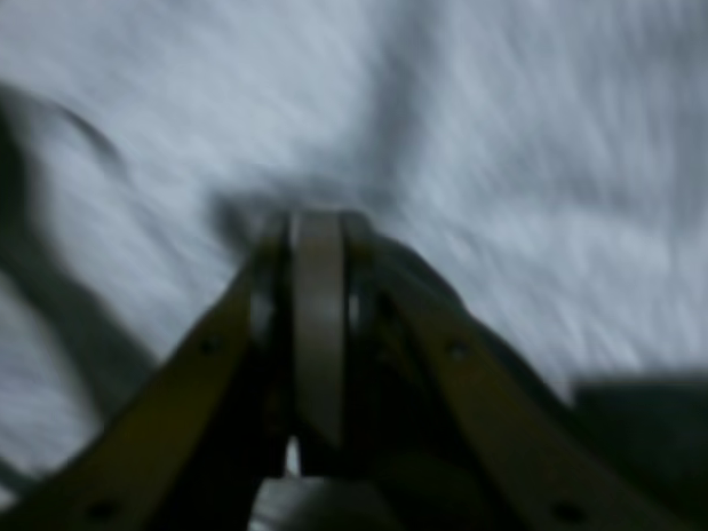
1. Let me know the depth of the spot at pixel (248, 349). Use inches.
3.3 in
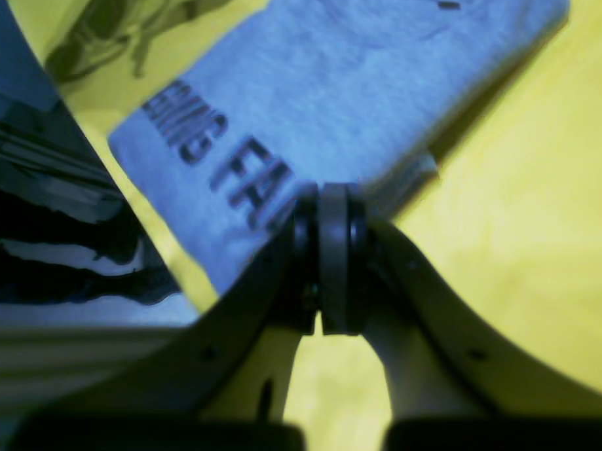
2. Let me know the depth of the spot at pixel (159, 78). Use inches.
13.9 in
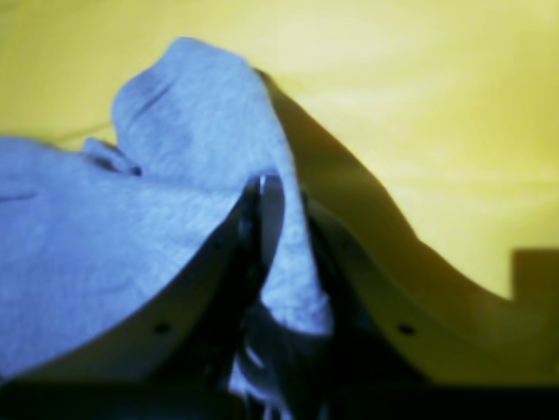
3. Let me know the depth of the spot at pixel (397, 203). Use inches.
5.9 in
